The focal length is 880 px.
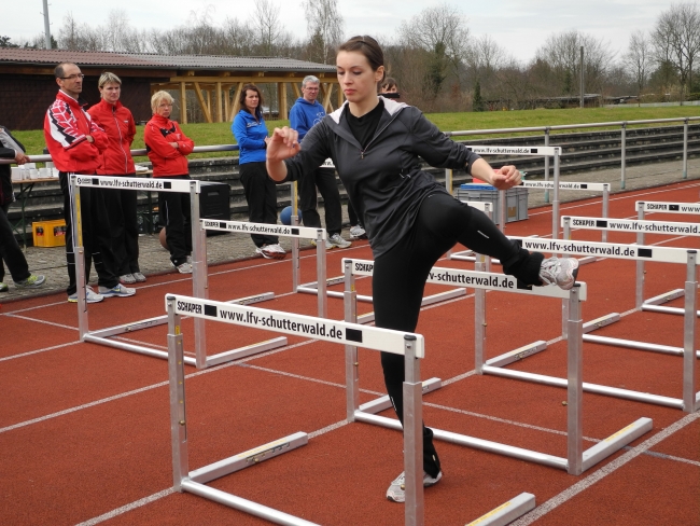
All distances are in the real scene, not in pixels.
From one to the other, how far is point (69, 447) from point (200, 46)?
58.4 m

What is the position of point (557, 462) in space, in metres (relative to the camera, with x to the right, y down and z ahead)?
(1.03, 0.99, 4.36)

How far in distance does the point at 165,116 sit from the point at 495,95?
45346 mm

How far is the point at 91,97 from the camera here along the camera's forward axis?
1000 inches

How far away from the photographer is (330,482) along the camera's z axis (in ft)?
14.1

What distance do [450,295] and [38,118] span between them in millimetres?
19350

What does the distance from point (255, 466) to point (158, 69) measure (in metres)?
24.8

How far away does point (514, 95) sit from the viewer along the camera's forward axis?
2082 inches

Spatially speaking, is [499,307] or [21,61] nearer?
[499,307]

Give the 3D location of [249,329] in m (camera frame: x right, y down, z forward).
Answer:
(-0.88, 0.58, 7.68)

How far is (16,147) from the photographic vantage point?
927 cm

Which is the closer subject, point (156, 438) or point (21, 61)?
point (156, 438)

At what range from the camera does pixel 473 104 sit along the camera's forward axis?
1956 inches

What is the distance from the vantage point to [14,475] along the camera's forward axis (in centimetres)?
450

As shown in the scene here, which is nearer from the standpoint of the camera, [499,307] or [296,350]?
[296,350]

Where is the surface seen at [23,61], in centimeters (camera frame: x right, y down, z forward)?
(-877, -539, 2356)

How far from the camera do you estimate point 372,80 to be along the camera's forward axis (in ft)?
12.0

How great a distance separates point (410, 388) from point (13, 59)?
2323 centimetres

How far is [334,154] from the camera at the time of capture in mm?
3822

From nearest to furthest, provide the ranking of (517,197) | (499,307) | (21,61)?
(499,307), (517,197), (21,61)

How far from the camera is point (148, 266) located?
1071 centimetres

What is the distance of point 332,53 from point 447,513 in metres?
59.7

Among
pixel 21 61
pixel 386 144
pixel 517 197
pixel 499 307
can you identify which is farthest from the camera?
pixel 21 61
